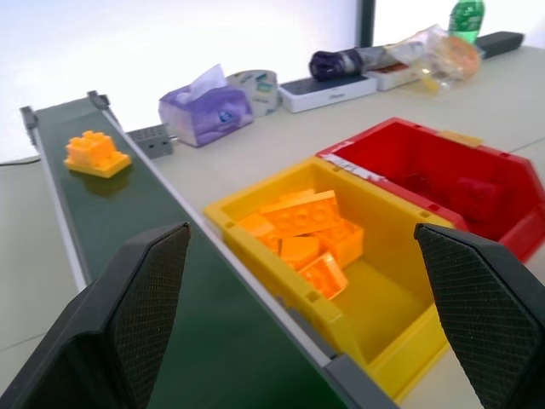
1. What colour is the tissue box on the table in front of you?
Purple
2. distance from camera to point 217,97? Use cm. Round it.
54 centimeters.
3. Please tell me the depth of the block @ 95,153 as seen from the camera. Use cm. Round it.
32 centimeters.
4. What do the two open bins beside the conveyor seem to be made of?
They seem to be made of plastic.
5. What's the depth of point 303,198 in this frame? Use cm. Round it.
28 centimeters.
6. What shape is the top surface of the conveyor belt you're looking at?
It is a long, flat strip with straight sides.
